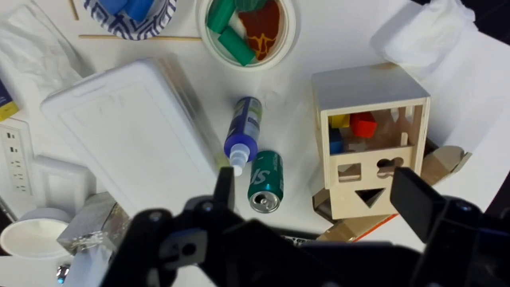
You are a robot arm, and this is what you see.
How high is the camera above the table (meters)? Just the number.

0.504

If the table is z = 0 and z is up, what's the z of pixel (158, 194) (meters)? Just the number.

0.134

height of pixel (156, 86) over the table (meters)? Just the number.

0.137

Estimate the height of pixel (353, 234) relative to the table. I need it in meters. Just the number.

0.134

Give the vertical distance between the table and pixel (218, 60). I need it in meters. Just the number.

0.000

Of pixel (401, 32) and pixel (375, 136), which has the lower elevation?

pixel (401, 32)

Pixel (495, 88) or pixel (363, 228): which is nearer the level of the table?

pixel (495, 88)

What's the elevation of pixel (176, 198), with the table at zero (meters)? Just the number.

0.136

